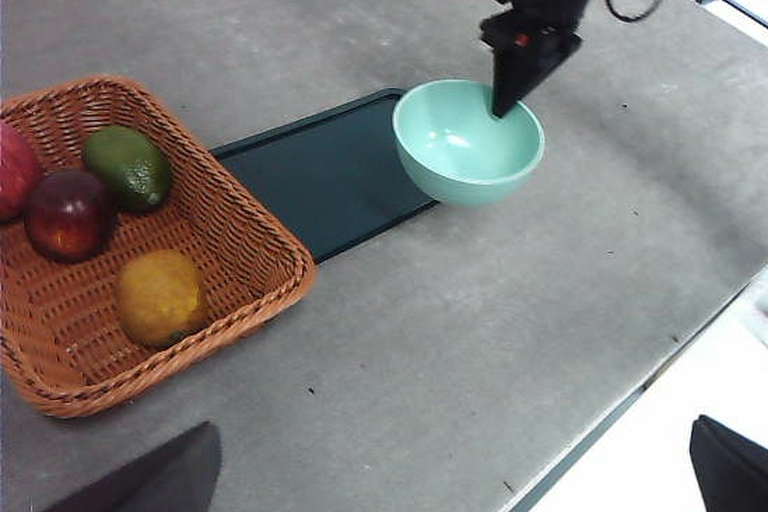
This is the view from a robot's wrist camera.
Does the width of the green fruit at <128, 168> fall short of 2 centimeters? No
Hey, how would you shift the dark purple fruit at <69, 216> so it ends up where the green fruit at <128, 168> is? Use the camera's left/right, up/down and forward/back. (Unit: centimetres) Right: 2.1 centimeters / up: 4.1 centimeters / forward: 3.9 centimeters
